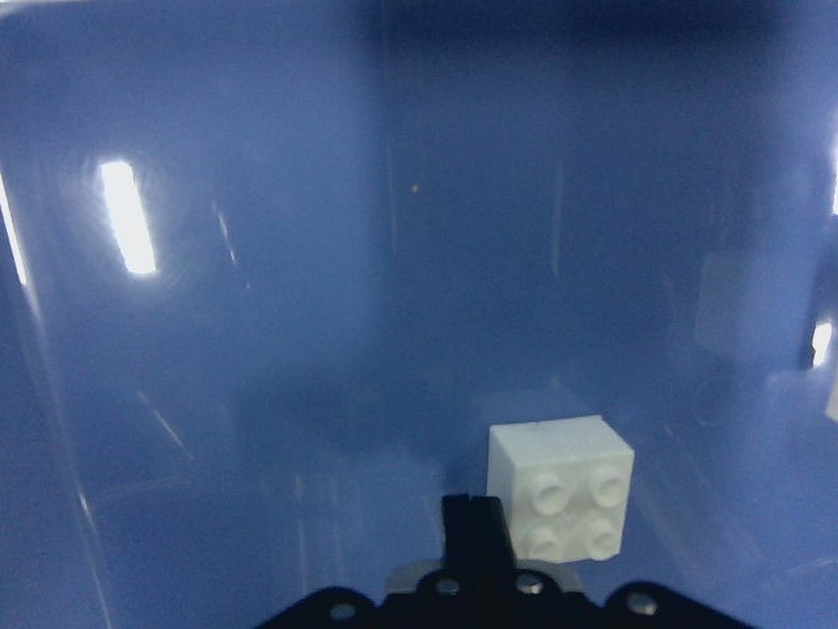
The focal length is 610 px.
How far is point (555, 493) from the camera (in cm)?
14.8
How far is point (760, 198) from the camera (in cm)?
15.9
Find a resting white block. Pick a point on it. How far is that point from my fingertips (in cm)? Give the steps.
Where the fingertips would meet: at (469, 534), depth ≈ 16.0 cm
Resting white block: at (561, 488), depth ≈ 14.6 cm
Ahead = object depth − fingertip depth = 14.6 − 16.0 = -1.4 cm
Right of the fingertips ≈ 2.1 cm
Down from the fingertips ≈ -1.6 cm
Straight-line distance = √(ahead² + right² + down²) = √((-1.4)² + 2.1² + (-1.6)²) = 3.0 cm
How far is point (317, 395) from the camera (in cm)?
15.1
